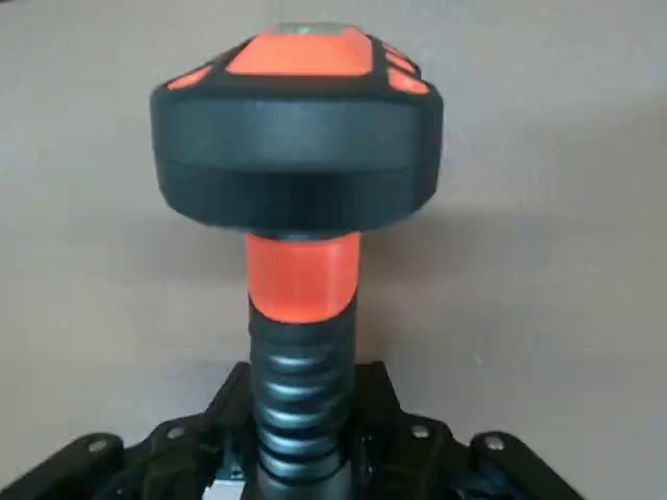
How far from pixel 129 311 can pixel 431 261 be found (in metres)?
0.138

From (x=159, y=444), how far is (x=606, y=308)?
0.598ft

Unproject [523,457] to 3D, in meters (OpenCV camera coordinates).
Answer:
(0.043, 0.047, 0.092)

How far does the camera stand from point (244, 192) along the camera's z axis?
73 millimetres

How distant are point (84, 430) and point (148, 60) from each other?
17.5cm

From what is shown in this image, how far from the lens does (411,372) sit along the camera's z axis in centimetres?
18.5

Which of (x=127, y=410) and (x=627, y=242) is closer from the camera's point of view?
(x=627, y=242)

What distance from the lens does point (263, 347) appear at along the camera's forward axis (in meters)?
0.099

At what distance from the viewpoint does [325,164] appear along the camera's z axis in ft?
0.232

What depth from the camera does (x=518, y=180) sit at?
6.62 inches

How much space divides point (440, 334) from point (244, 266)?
93mm

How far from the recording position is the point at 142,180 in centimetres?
17.3

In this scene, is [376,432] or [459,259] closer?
[376,432]

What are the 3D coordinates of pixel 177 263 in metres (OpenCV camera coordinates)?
(-0.071, 0.004, 0.179)

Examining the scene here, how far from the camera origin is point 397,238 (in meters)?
0.174

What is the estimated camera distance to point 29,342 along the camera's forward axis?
188 mm

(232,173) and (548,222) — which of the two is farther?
(548,222)
